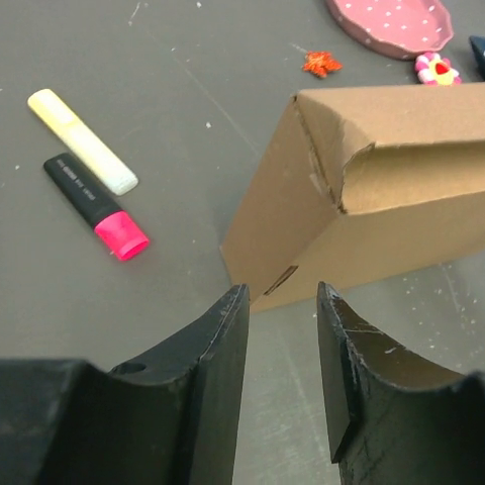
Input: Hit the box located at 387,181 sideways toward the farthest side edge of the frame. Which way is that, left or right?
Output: left
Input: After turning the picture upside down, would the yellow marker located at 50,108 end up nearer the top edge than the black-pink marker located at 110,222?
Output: no
